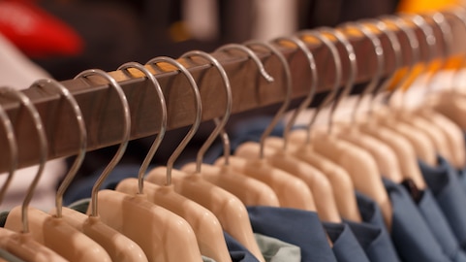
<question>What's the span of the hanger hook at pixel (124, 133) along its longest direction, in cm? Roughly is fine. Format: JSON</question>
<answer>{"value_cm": 10}</answer>
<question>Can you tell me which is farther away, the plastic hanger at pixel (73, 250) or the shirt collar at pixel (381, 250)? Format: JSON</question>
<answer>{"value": "shirt collar"}</answer>
